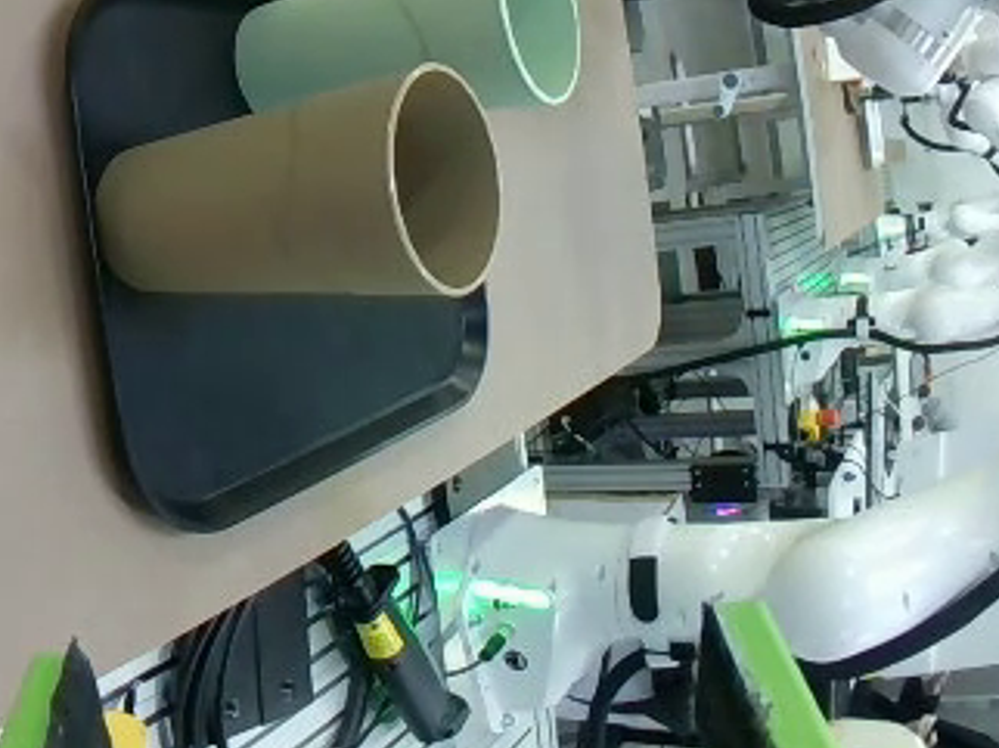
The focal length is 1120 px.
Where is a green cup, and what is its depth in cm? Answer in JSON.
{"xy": [482, 7], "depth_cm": 47.7}
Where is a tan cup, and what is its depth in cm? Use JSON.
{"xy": [358, 187], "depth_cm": 38.7}
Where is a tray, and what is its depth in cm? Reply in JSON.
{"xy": [240, 395], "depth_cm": 54.8}
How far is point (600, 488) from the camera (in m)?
2.515
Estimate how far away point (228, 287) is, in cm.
45.3
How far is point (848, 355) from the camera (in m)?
2.650
